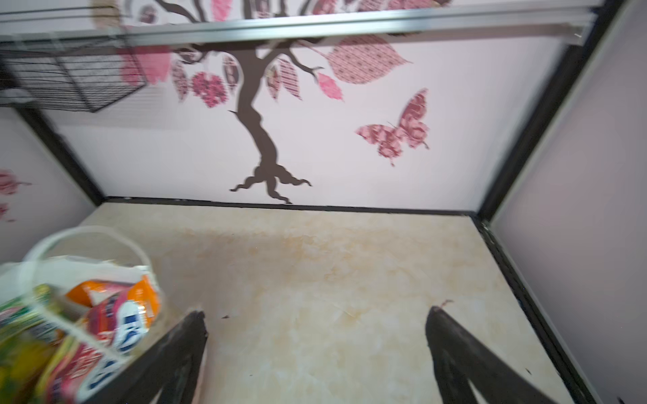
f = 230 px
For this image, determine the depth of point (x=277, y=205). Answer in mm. 722 millimeters
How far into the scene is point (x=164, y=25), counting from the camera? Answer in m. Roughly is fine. 0.45 meters
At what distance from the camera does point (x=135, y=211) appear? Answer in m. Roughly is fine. 0.70 meters
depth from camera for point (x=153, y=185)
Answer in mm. 734 millimeters
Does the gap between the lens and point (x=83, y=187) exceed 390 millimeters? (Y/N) Y
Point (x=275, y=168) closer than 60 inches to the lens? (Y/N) Y
